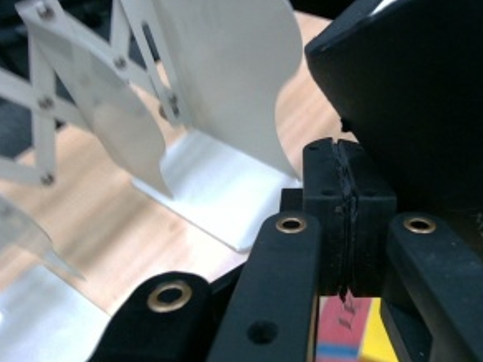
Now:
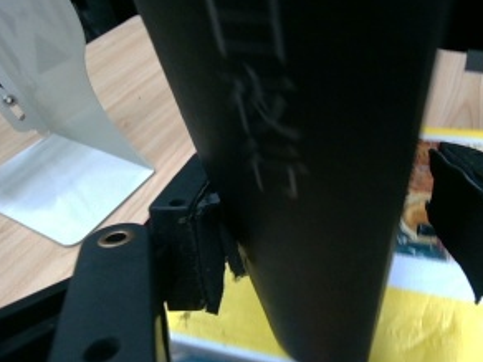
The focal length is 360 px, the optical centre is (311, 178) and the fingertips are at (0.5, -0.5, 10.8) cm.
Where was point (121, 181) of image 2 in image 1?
[270, 190]
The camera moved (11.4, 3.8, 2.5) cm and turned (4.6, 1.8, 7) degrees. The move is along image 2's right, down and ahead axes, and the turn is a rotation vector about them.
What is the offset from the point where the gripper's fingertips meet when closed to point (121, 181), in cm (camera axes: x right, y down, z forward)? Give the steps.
In image 1: (270, 190)
Lens distortion: small
Without the rotation = (270, 190) rotated by (-4.6, -1.8, -7) degrees = (262, 225)
Parallax in x = 262 - 121 = 141 px
Pixels from centre = 262 - 311 = -49 px
Depth = (focal length × move right - pixels from centre × move ahead) / parallax = (360 × 11.4 - (-49) × 2.5) / 141 = (4104 - (-122.5)) / 141 = 4226.5 / 141 = 30.0 cm
Right of the camera = (x - centre x) × depth / focal length = (121 - 311) × 30.0 / 360 = -15.8 cm
Down from the camera = (y - centre y) × depth / focal length = (181 - 178) × 30.0 / 360 = 0.2 cm
Offset = (right, down, depth) - fingertips = (-15.8, 0.2, 30.0) - (0.5, -0.5, 10.8) = (-16.3, 0.7, 19.2) cm
Between the fingers? no
